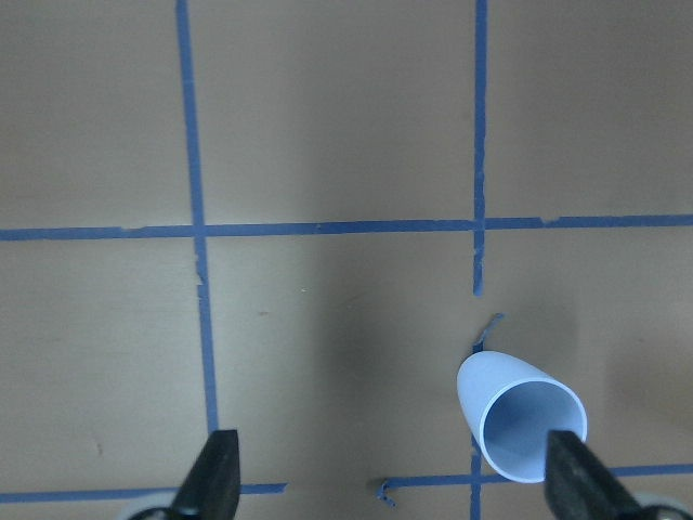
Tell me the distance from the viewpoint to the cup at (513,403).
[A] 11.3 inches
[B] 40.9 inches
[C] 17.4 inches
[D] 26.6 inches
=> C
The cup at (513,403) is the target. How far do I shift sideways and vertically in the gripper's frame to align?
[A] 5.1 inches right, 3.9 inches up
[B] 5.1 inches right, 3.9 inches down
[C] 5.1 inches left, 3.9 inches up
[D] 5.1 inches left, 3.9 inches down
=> B
